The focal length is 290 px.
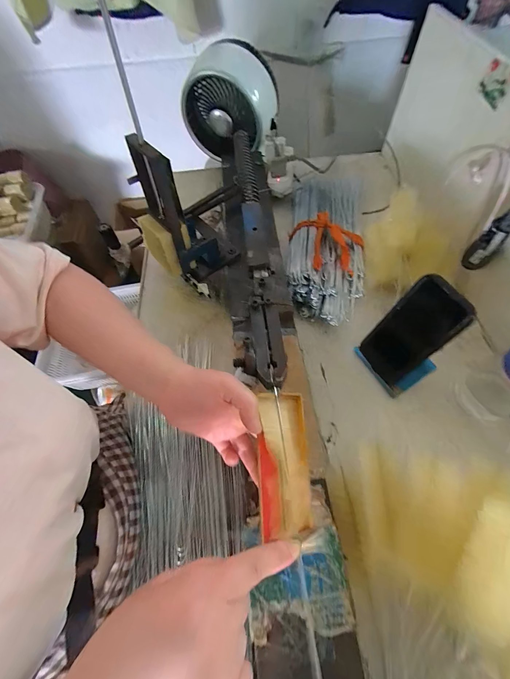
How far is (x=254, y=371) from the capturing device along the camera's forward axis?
32.0 cm

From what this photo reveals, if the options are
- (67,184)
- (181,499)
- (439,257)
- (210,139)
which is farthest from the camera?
(67,184)

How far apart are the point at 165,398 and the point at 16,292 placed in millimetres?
168

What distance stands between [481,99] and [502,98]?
0.03 m

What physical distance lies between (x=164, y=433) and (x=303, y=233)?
440 mm

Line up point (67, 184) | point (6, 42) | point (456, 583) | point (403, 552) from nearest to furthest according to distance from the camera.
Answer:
1. point (456, 583)
2. point (403, 552)
3. point (6, 42)
4. point (67, 184)

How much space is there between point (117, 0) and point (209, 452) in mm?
1073

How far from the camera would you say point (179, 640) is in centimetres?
14.9

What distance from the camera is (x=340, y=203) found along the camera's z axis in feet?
2.18

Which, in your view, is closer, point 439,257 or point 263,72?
point 439,257

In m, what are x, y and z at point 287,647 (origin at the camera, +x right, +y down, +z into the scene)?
(0.032, 0.302, 0.284)

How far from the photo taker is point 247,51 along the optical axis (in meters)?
0.63

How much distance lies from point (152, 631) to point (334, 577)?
9.14 inches

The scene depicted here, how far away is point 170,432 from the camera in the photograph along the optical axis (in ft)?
1.40

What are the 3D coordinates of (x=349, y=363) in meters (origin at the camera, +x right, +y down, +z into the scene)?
(0.156, 0.040, 0.477)

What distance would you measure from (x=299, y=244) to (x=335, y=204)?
154mm

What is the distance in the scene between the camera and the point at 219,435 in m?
0.32

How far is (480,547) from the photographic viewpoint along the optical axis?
0.23 metres

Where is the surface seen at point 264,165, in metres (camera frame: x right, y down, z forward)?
(0.024, -0.436, 0.727)

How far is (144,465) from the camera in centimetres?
40.8

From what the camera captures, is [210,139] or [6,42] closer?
[210,139]

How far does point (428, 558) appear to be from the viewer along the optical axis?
0.868 feet

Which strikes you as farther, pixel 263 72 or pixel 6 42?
pixel 6 42
